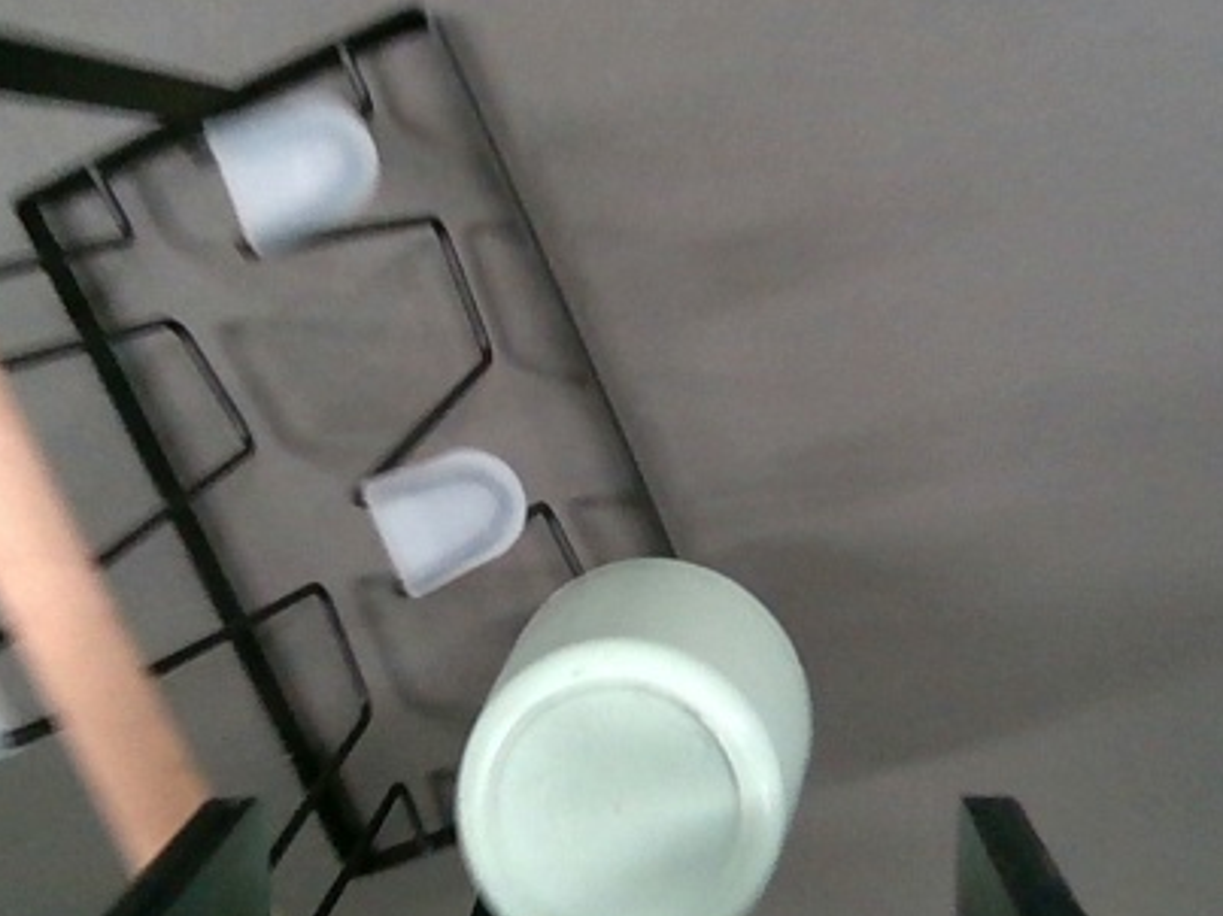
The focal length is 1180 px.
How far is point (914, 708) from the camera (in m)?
0.354
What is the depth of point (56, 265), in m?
0.334
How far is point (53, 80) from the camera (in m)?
0.224
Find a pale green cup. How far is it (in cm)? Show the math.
Pixel: (632, 762)
Edge pixels: (488, 701), (787, 834)
Size in pixels = √((787 - 488)² + (834 - 701)²) = 327 px
Real size ≈ 5.4 cm
Distance from the camera = focal length · real size / size in pixels = 1180 · 5.4 / 327 = 19.5 cm
